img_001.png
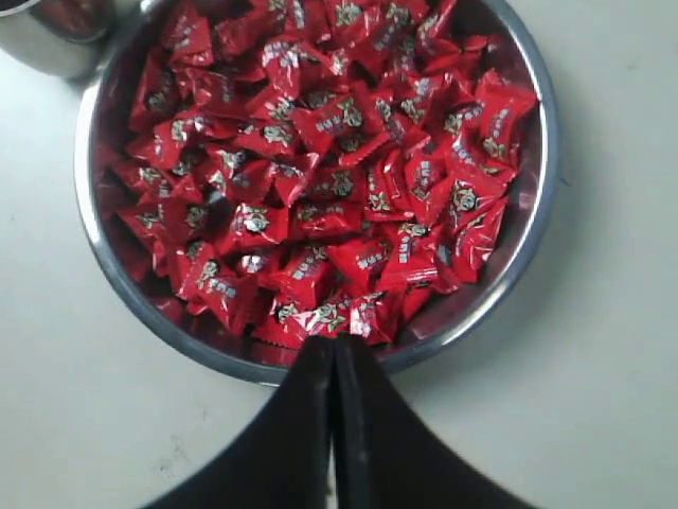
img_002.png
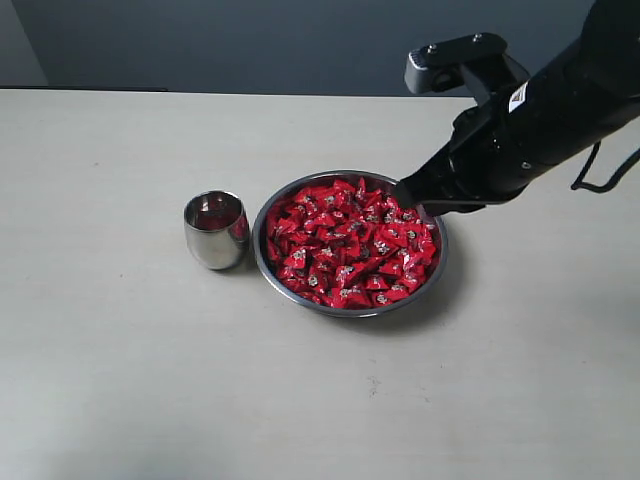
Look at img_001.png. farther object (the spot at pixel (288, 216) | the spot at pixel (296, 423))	spot at pixel (288, 216)
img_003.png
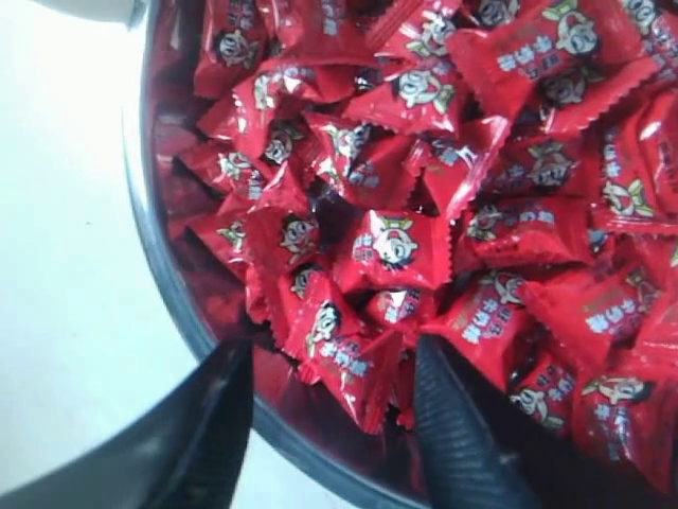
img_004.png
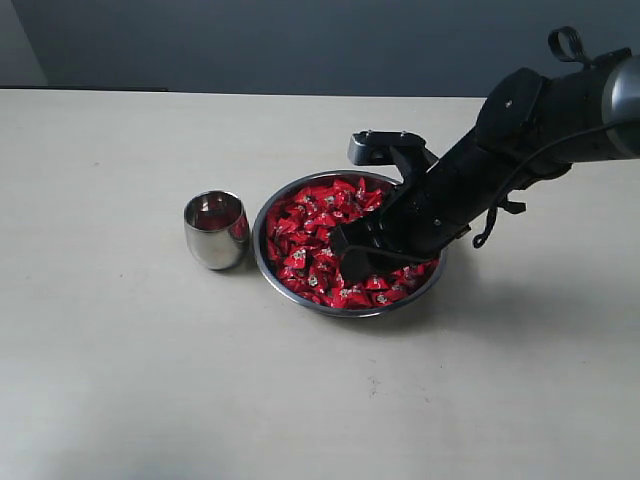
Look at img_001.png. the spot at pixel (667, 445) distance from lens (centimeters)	25.6
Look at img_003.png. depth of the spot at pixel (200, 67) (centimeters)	17.2
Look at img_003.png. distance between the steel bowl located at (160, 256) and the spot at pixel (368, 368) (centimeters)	7.5
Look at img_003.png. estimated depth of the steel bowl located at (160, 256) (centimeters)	16.8
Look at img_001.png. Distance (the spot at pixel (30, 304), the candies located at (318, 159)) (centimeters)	17.9
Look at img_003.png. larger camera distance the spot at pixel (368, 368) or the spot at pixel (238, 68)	spot at pixel (238, 68)
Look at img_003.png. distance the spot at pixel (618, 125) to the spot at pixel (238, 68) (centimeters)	11.7
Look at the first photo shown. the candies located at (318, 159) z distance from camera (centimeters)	24.7
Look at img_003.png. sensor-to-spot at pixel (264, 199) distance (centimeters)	16.2
